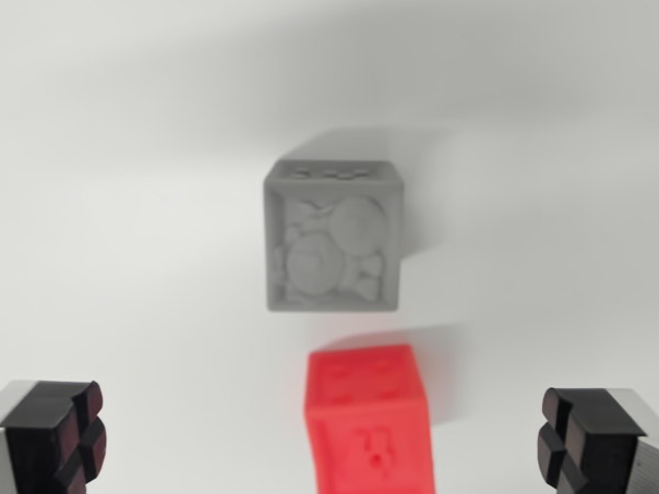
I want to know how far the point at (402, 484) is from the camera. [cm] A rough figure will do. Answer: Approximately 25 centimetres
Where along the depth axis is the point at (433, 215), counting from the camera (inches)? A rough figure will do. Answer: Approximately 11 inches
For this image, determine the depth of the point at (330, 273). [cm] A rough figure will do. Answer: Approximately 22 centimetres
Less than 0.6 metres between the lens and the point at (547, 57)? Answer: Yes
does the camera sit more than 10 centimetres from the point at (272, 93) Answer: Yes
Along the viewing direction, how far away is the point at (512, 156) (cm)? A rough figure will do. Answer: Approximately 26 centimetres
